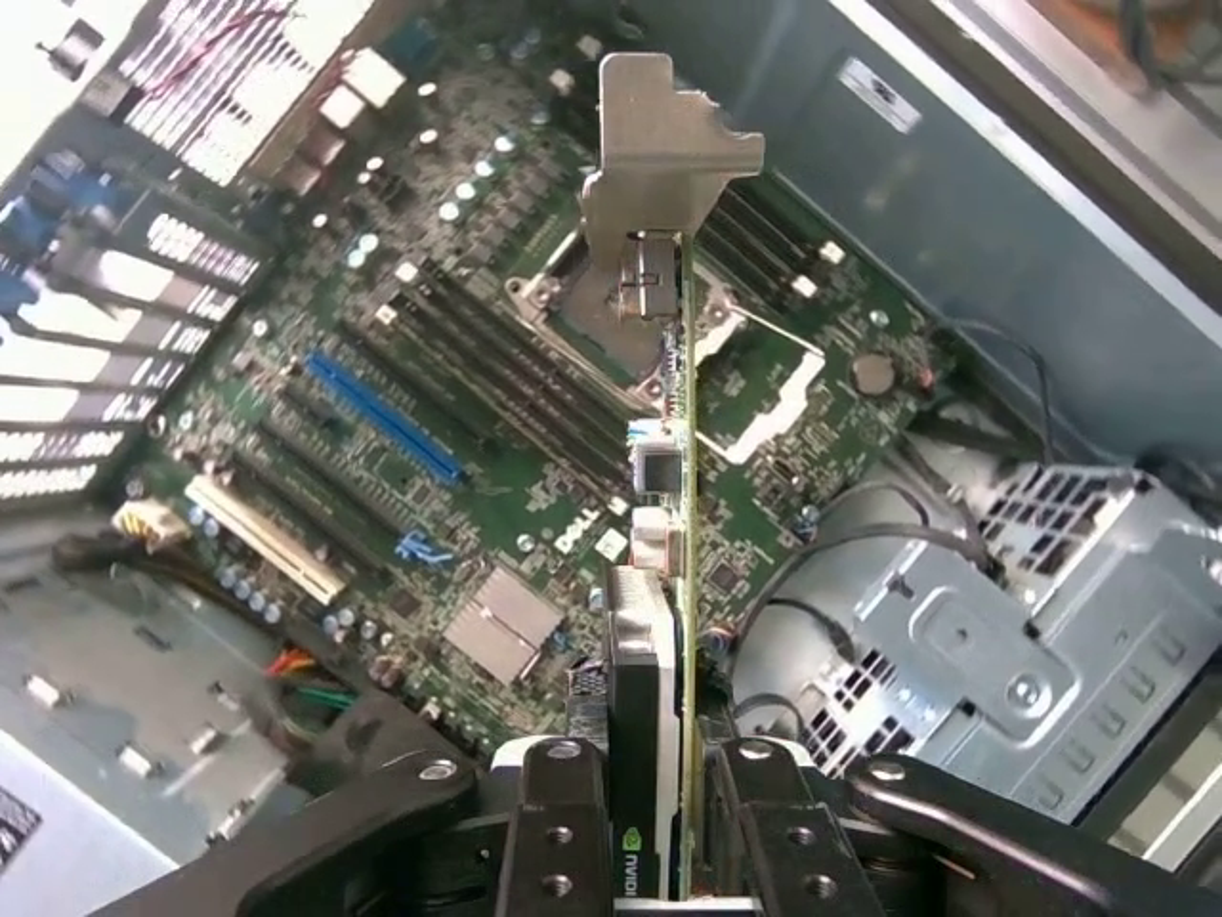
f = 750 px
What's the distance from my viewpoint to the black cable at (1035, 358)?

12.9 in.

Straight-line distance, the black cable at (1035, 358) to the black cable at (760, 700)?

7.9 in.

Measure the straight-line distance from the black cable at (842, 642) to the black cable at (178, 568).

12.9 in.

